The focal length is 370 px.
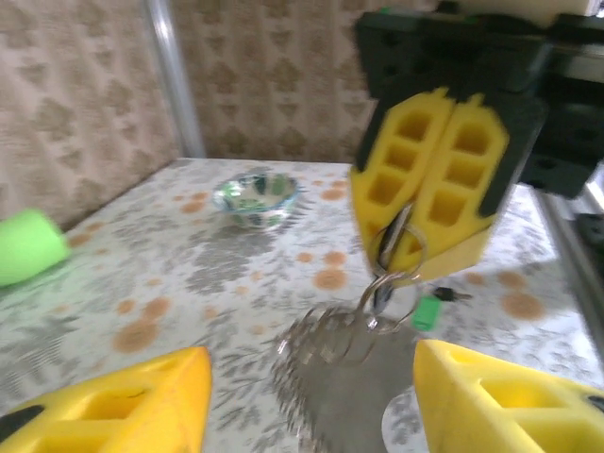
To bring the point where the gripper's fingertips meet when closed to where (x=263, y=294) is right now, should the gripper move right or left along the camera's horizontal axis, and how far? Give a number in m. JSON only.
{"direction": "left", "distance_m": 0.049}

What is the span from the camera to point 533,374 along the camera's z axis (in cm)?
7.0

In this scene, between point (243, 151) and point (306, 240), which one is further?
point (243, 151)

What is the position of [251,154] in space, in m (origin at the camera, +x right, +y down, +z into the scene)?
(-0.124, -0.168, 0.849)

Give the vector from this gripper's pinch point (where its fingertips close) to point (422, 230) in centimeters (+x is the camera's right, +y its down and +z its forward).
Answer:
(3.6, -3.3, 2.5)

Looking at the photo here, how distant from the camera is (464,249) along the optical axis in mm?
119

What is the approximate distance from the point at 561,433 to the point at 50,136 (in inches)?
27.51

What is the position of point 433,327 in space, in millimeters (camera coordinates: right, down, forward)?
(126, 98, 358)

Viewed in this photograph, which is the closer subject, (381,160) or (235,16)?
(381,160)

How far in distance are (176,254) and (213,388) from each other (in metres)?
0.235

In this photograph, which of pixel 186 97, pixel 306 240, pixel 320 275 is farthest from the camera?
pixel 186 97

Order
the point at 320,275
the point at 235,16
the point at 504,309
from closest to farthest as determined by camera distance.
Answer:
1. the point at 504,309
2. the point at 320,275
3. the point at 235,16

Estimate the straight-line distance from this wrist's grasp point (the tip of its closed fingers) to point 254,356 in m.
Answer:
0.275

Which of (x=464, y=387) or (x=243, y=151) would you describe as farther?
(x=243, y=151)

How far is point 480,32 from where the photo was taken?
0.127m

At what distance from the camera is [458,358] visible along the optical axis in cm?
8.0

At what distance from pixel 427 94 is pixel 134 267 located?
1.528 feet

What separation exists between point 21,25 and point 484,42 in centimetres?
65.0

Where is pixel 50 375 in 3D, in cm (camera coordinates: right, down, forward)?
(-24.6, 14.3, 35.2)

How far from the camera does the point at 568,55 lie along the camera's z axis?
120 millimetres

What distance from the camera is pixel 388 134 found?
0.129 metres

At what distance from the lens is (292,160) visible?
82.2 centimetres

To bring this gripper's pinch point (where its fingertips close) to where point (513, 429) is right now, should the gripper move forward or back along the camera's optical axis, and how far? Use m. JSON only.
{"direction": "back", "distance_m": 0.038}

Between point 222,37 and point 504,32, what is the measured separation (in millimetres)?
711

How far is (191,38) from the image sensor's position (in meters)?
0.749

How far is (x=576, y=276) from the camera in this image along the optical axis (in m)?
0.399

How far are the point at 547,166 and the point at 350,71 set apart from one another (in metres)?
0.597
